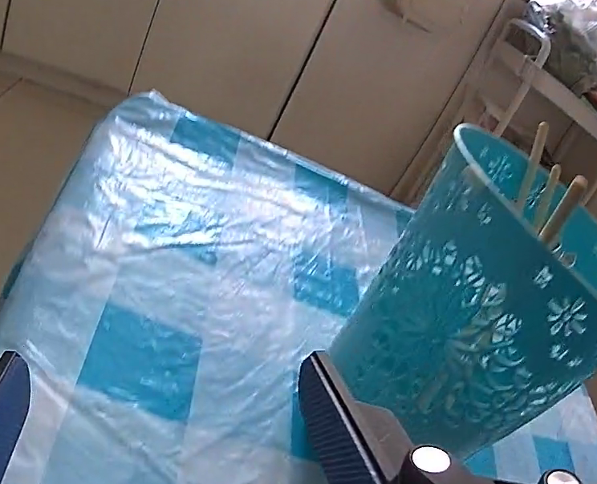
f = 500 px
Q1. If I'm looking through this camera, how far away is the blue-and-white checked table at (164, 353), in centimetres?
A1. approx. 23.6cm

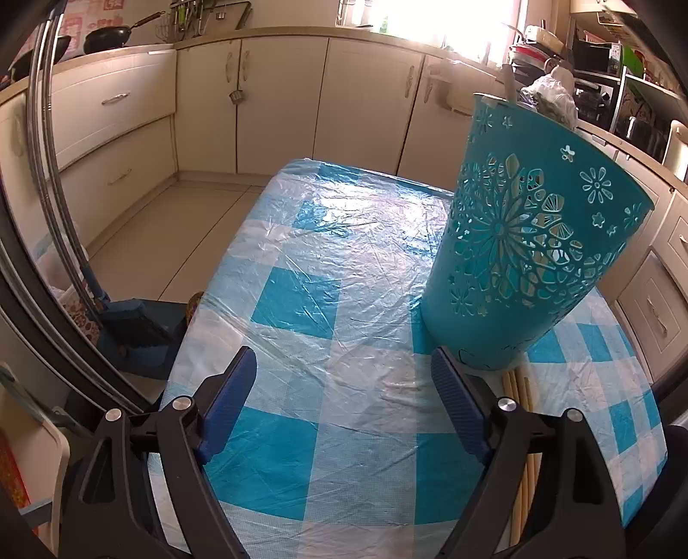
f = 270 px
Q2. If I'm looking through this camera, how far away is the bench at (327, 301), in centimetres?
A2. approx. 18.9cm

